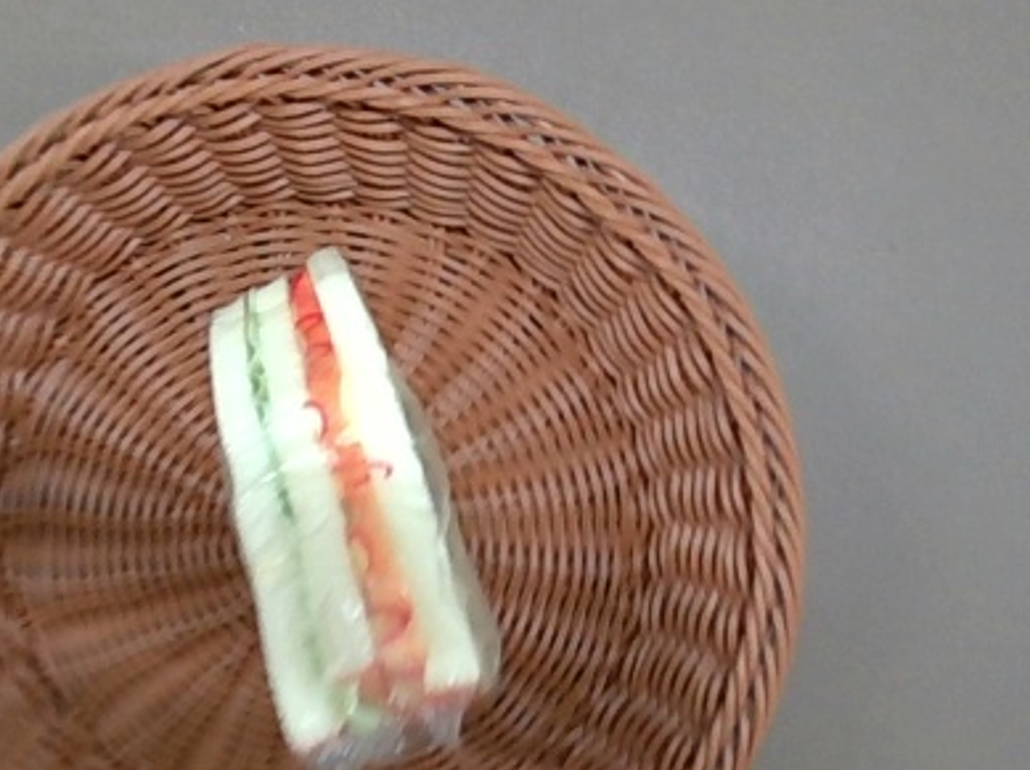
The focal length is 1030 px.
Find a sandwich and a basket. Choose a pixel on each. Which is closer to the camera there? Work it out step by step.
Sandwich: pixel (337, 514), depth: about 25.4 cm
Basket: pixel (54, 382), depth: about 34.2 cm
Compare the depths: 25.4 < 34.2
Answer: sandwich
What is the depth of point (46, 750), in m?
0.344
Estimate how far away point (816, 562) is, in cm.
35.8
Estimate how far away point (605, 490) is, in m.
0.341
